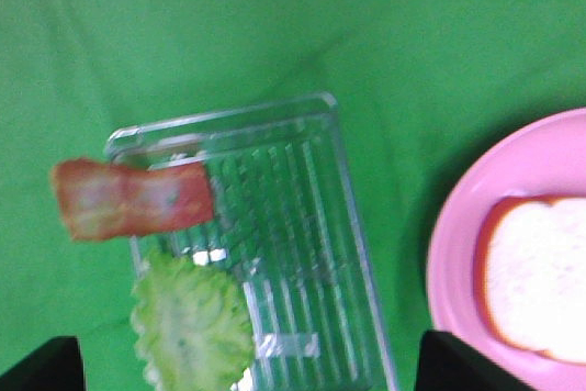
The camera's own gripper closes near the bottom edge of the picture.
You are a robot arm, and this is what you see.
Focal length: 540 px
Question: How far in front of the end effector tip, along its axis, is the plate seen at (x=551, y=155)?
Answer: 225 mm

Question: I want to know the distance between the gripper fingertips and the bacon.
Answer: 191 mm

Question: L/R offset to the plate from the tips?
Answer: 189 mm to the right

